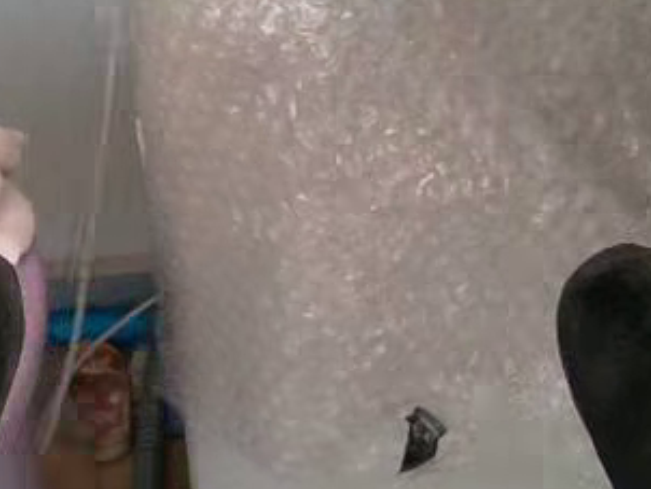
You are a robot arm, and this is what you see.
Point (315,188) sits 30.9cm from the camera.
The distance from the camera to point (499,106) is 28.5cm.
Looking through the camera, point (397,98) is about 28.7cm away.
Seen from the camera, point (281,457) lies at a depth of 38.3cm.
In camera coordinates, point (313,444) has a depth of 37.3cm.
